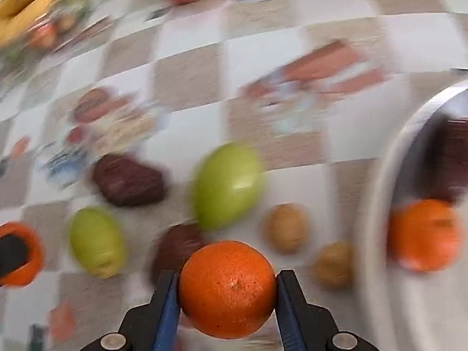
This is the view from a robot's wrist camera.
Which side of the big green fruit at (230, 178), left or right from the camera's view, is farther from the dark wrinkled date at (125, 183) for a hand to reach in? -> right
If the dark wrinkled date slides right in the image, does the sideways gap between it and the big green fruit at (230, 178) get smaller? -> yes
